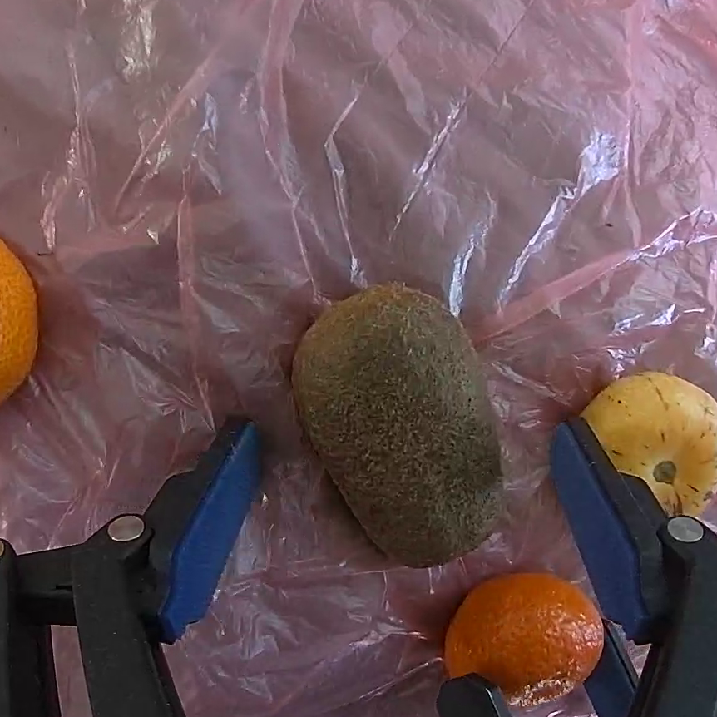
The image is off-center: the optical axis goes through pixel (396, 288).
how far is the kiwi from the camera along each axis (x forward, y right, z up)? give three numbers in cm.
(10.6, -0.1, -2.6)
